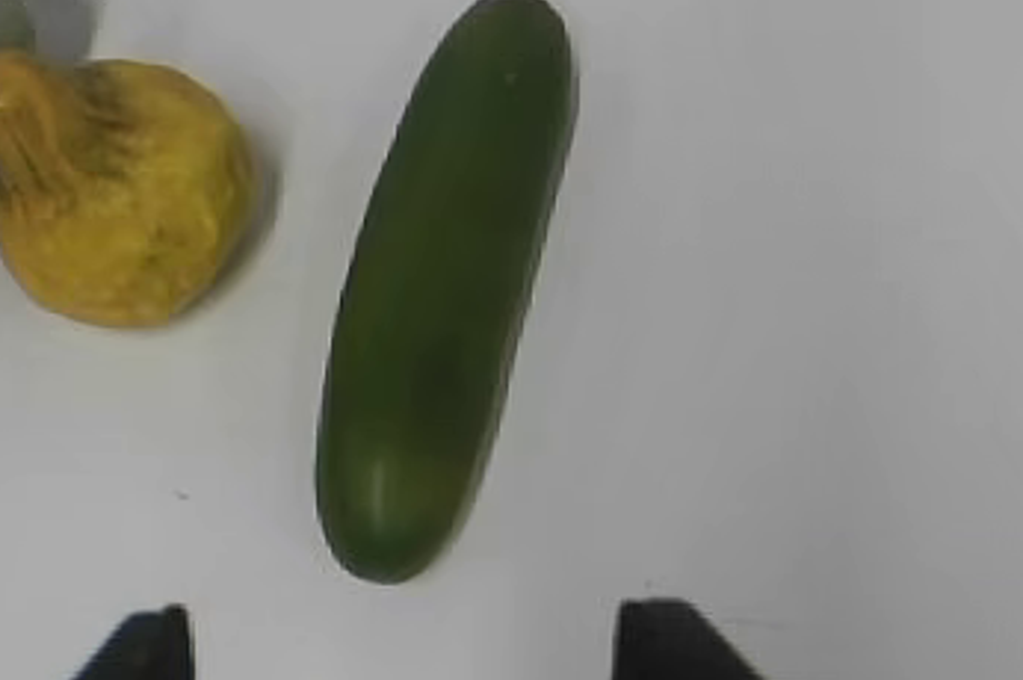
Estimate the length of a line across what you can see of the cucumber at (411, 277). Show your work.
Physical size ≈ 4.9 cm
Endpoints: (349, 261), (526, 307)
Size in pixels = √((526 − 349)² + (307 − 261)²) = 183 px
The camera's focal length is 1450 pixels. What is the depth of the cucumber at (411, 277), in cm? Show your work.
Distance from the camera = focal length × physical size / size in pixels = 1450 × 4.9 / 183 = 38.8 cm
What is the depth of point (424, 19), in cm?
44.9
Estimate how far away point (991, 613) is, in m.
0.359
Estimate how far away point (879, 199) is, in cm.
41.0
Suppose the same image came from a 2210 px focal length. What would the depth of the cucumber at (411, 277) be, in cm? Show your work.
Distance from the camera = focal length × physical size / size in pixels = 2210 × 4.9 / 183 = 59.2 cm
